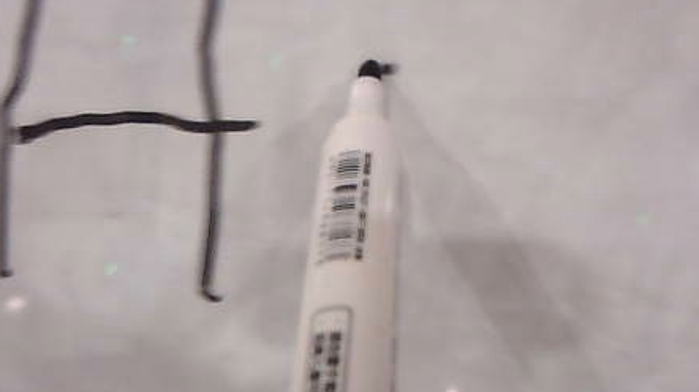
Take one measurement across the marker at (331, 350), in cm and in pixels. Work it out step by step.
True size ~ 1.4 cm
Edge pixels: (298, 347), (394, 356)
Apparent size = sqrt((394 - 298)**2 + (356 - 347)**2) = 96 px
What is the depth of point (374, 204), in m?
0.12
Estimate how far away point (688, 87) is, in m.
0.13
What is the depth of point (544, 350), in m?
0.16
